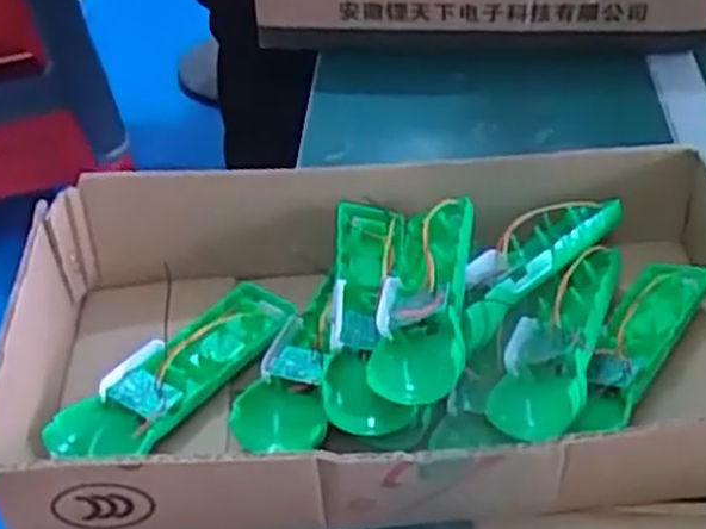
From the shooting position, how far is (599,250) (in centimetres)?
58.4

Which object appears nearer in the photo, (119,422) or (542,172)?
(119,422)

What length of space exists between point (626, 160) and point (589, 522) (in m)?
0.238

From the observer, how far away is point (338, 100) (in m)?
0.801

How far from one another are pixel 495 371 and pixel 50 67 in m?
1.330

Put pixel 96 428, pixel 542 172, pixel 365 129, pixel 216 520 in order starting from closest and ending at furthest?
pixel 216 520 < pixel 96 428 < pixel 542 172 < pixel 365 129

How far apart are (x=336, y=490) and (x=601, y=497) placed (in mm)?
137

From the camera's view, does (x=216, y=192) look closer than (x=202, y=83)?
Yes

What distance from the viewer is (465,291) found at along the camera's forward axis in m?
0.546

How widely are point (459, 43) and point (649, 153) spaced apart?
0.294 metres

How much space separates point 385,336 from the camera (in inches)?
19.83

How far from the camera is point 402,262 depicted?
0.543m

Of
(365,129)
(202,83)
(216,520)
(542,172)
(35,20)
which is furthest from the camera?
(202,83)

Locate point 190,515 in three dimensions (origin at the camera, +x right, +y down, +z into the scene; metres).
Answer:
(-0.079, 0.121, 0.456)

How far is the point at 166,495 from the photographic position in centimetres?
44.4

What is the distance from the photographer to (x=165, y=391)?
1.697 feet

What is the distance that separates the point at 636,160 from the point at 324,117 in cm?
30.7

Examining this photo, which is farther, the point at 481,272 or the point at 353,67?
the point at 353,67

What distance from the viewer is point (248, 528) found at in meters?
0.469

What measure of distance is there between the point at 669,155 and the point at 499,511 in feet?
0.854

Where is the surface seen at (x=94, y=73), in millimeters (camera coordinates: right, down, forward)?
(-446, -331, 1648)

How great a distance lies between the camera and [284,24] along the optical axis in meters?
0.846

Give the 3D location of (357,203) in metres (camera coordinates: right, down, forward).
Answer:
(0.003, -0.038, 0.589)
